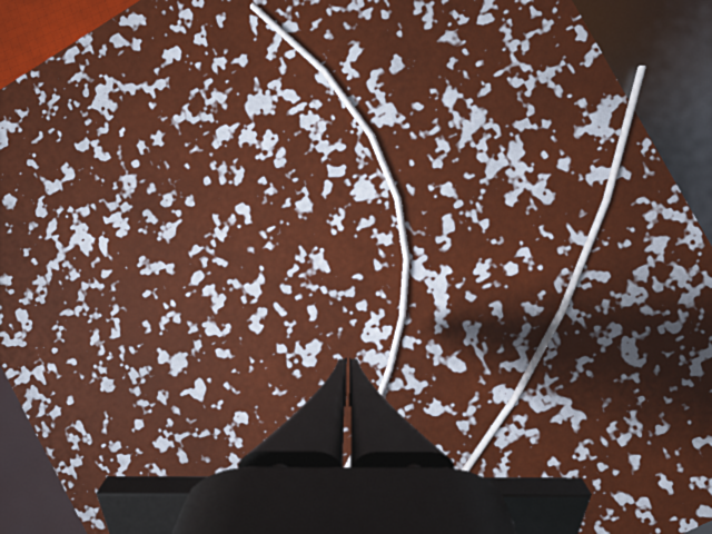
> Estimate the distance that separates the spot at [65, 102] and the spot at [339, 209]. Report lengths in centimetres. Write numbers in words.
Sixteen centimetres
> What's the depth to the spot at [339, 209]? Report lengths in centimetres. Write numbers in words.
Twenty-one centimetres
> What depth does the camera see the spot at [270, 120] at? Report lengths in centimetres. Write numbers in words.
Twenty-one centimetres
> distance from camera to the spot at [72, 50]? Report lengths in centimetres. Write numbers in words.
Twenty-two centimetres
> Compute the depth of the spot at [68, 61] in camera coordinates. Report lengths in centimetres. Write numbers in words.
Twenty-two centimetres
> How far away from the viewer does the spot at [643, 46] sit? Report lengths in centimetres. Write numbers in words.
Nineteen centimetres
